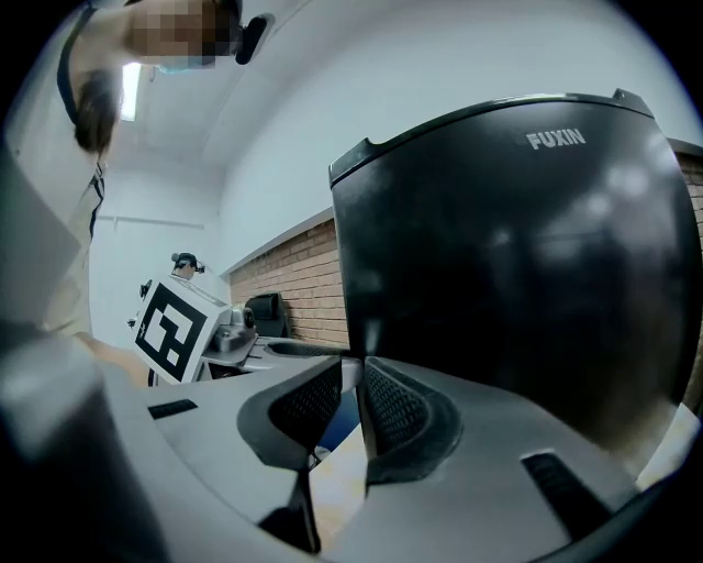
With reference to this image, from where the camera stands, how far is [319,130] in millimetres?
731

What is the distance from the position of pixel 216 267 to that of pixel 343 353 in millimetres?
2613

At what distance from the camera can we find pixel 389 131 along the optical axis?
0.503 metres

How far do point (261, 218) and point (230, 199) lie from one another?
119.0 cm

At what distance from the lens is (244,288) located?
5.344 feet

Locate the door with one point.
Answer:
[504, 254]

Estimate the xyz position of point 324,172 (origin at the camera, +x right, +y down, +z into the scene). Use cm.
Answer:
(-13.0, -48.9, 70.1)

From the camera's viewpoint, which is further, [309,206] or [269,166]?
[269,166]

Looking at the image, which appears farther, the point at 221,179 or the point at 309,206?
the point at 221,179

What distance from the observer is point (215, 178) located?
2.020 metres

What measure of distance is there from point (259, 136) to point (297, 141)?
0.923 m

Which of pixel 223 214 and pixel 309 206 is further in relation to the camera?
pixel 223 214

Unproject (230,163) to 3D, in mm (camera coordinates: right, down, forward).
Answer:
(-1887, -1751, 1931)

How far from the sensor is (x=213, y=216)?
78.41 inches

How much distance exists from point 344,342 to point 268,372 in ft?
2.588

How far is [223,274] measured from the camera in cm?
184.1

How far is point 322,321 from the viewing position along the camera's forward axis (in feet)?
2.940

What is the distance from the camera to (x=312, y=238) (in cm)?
94.3
